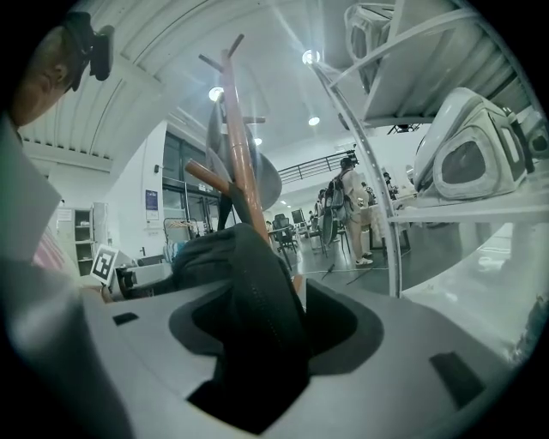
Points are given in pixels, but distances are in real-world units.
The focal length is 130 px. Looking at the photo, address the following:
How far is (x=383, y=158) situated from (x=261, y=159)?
4931mm

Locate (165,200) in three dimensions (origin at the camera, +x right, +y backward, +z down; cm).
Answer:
(-287.9, -282.3, -46.5)

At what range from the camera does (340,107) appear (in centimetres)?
44.5

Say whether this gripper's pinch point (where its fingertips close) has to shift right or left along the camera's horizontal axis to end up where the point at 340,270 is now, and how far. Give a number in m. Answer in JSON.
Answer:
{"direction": "right", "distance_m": 0.941}

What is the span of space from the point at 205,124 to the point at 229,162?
5182 mm

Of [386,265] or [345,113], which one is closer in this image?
[345,113]

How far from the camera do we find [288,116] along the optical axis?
12.851ft

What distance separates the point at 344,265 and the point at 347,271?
0.229 meters

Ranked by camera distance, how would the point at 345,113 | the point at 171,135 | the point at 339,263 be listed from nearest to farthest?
the point at 345,113 < the point at 339,263 < the point at 171,135

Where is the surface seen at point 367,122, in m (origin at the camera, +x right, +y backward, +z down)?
(0.398, -0.402, -0.406)

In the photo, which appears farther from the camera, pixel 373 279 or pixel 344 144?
pixel 344 144

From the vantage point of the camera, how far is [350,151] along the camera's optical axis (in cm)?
482.8

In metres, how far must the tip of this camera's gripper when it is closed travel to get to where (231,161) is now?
0.185

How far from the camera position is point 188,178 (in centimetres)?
370.9

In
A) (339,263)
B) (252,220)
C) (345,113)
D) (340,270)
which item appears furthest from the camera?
(339,263)

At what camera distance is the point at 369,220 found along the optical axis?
1.474 m

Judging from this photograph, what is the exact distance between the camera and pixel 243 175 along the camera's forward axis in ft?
0.626

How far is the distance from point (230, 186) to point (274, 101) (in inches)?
188.21

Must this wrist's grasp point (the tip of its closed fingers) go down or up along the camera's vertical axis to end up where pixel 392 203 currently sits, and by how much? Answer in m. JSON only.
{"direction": "up", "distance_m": 0.106}

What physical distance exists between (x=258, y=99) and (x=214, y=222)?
14.319 ft

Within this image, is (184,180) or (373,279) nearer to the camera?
(373,279)

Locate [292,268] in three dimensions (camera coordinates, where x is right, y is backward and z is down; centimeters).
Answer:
(33.5, -216.6, 89.7)

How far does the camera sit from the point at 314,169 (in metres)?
5.374

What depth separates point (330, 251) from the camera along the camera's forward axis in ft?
8.286

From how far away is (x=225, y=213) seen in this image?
183 millimetres

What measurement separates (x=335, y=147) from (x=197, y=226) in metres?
6.198

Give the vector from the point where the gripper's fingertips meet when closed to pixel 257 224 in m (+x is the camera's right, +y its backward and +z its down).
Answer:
(-0.016, -0.080, -0.044)
